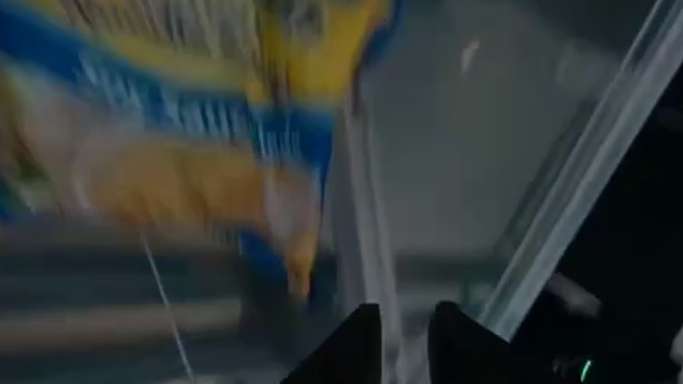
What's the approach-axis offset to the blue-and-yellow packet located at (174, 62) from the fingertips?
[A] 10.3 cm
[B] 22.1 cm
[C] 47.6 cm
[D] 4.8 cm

A

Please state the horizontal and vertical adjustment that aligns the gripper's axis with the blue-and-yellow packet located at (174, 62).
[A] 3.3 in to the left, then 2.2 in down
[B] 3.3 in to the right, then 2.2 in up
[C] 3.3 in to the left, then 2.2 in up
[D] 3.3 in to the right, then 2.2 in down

C

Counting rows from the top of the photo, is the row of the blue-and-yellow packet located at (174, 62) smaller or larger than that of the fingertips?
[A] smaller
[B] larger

A

